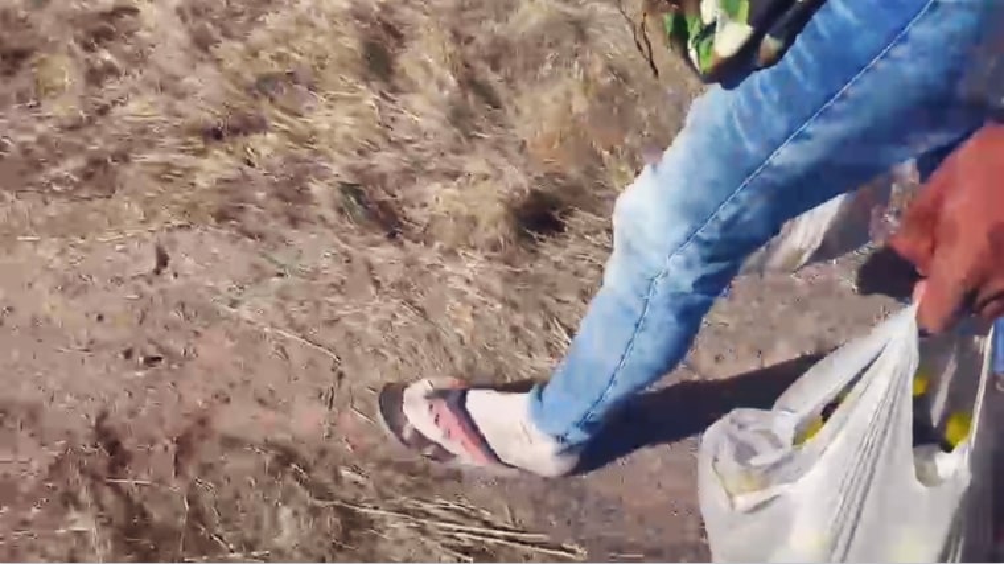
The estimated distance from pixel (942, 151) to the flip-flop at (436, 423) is 0.76 metres.
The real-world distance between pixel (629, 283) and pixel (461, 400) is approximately 0.29 metres.
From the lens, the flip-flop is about 2.64 metres away.
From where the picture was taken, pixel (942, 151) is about 2.47 metres away.
